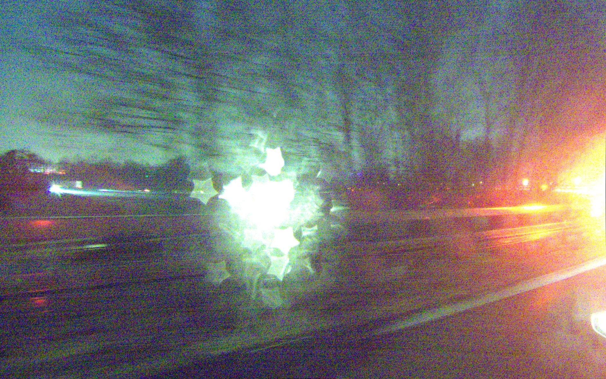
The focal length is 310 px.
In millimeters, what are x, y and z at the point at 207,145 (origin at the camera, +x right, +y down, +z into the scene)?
(-2833, -1291, 8988)

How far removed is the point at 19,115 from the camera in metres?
7.49

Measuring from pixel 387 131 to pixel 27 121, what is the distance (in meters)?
11.7

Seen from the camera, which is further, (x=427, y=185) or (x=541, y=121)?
(x=427, y=185)

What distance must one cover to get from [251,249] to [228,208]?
42.9ft

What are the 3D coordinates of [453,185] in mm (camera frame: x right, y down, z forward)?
(15285, -625, 32046)

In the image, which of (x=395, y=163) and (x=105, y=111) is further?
(x=395, y=163)

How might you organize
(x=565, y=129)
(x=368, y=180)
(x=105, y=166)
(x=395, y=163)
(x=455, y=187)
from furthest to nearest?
(x=455, y=187) > (x=565, y=129) > (x=395, y=163) > (x=368, y=180) > (x=105, y=166)

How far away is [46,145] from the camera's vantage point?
7723 millimetres

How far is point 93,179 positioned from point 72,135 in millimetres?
987

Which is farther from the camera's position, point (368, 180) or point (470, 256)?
point (368, 180)

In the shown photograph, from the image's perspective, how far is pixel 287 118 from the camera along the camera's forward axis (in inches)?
291

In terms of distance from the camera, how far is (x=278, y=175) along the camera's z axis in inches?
698

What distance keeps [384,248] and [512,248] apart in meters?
4.69

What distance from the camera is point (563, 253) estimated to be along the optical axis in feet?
23.6

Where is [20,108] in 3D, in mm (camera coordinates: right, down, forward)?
(-6897, -1933, 7508)

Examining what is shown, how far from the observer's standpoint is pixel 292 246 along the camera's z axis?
1669cm

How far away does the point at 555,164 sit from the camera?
27.5m

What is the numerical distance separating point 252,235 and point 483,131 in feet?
45.9

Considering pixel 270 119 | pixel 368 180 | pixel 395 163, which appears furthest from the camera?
pixel 395 163

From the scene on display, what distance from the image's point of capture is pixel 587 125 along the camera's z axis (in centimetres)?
1878

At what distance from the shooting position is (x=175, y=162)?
425 inches

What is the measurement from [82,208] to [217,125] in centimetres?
687
